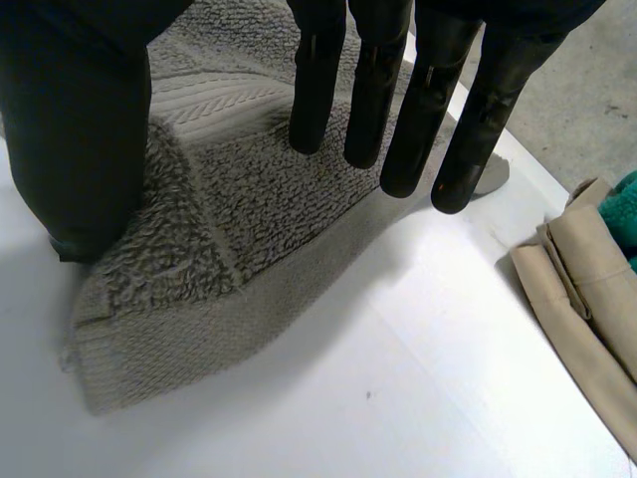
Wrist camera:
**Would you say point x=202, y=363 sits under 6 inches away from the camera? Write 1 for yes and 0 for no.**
1

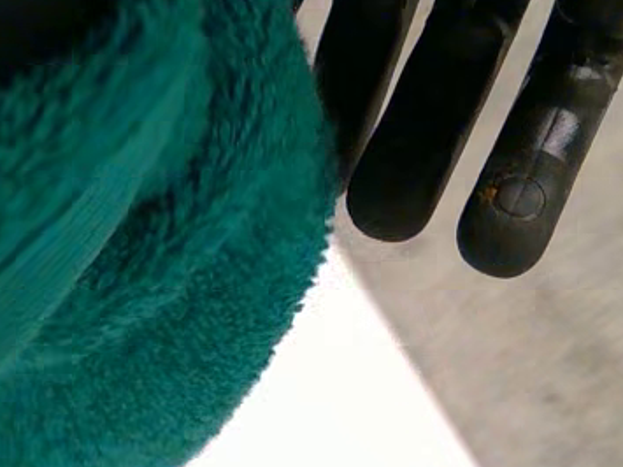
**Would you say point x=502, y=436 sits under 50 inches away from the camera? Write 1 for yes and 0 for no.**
1

